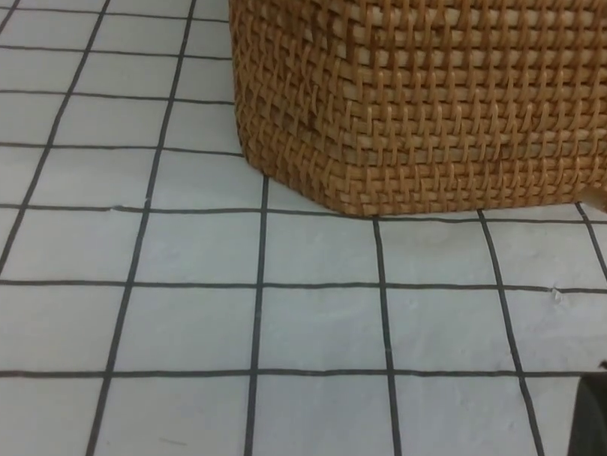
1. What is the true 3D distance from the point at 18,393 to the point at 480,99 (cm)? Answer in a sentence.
Going straight from the point at 18,393 to the point at 480,99 covers 19.0 cm.
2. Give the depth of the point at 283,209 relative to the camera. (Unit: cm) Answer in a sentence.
Relative to the camera, the point at 283,209 sits at a depth of 29.1 cm.
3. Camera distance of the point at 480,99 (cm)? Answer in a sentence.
From where the picture was taken, the point at 480,99 is about 25.3 cm away.
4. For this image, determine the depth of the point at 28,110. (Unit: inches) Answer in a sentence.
The range from the camera to the point at 28,110 is 13.0 in.
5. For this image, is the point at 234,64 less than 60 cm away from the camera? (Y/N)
Y
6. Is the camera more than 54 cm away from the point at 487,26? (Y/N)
N
